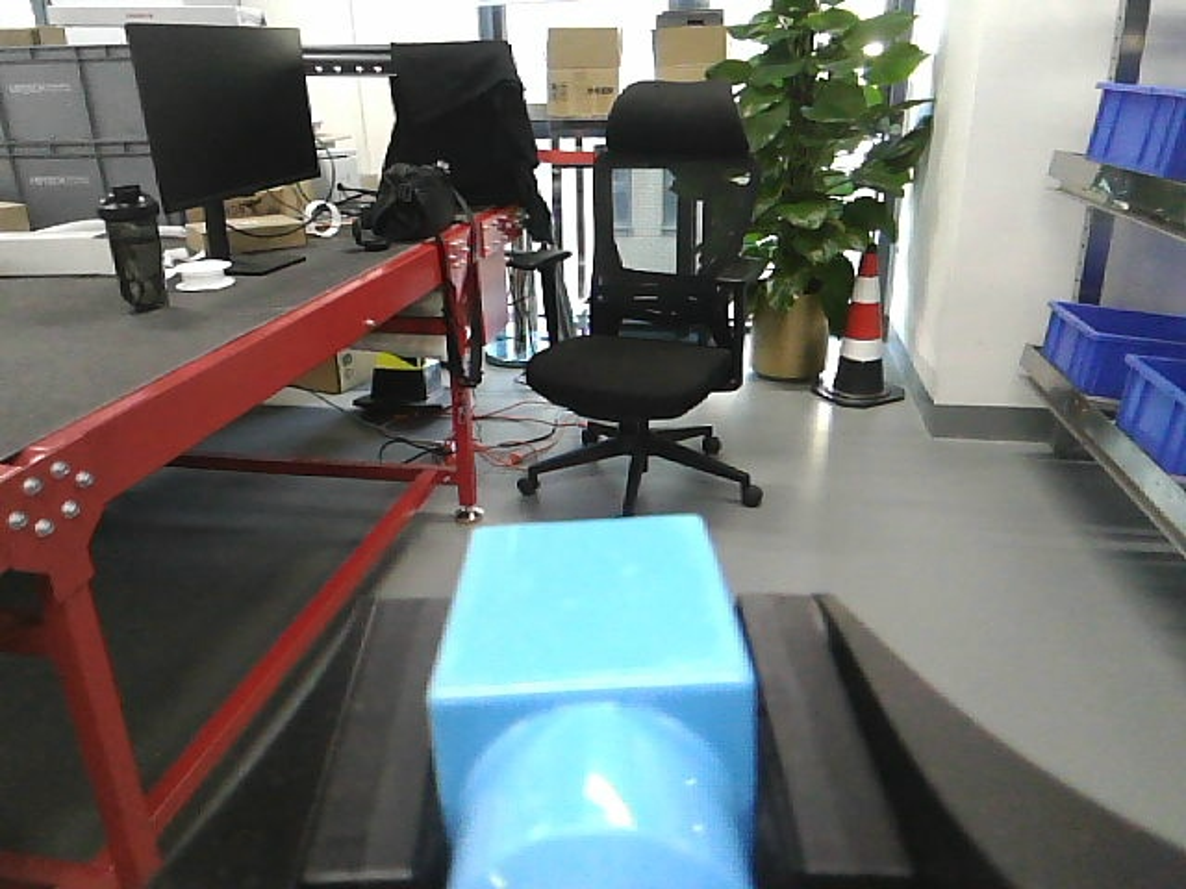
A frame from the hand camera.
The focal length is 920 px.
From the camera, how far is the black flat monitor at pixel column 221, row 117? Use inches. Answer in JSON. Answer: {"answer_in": 67.3}
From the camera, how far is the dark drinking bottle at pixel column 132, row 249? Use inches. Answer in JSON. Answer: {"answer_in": 60.2}
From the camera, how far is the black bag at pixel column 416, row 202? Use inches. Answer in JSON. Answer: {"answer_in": 79.9}
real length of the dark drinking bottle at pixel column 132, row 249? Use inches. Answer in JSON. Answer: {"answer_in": 8.2}
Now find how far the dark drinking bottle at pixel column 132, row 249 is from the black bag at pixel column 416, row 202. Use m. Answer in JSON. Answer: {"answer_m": 0.652}
